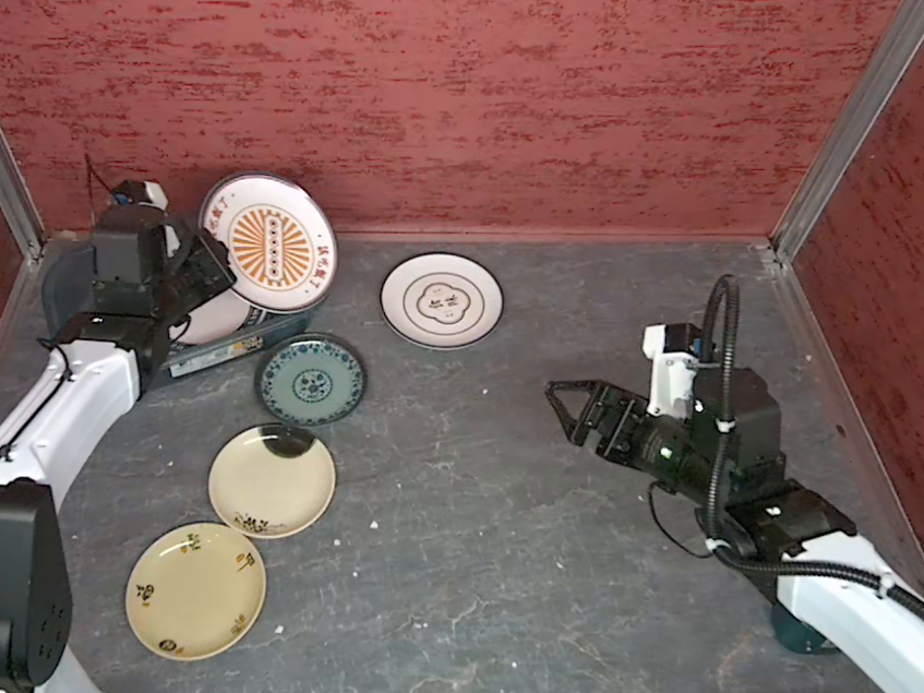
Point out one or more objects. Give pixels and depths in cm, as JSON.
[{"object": "white plate flower outline", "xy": [430, 299], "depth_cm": 116.4}, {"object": "small teal patterned plate", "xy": [306, 379], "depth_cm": 107.4}]
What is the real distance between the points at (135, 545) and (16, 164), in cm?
61.6
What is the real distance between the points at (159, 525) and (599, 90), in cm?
80.0
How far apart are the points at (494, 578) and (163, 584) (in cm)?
37.4
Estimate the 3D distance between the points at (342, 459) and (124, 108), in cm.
57.2
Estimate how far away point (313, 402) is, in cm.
105.2
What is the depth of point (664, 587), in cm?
89.6
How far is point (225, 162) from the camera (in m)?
1.171
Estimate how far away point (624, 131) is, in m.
1.127
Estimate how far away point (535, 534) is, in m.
0.939
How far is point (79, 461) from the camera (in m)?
0.562
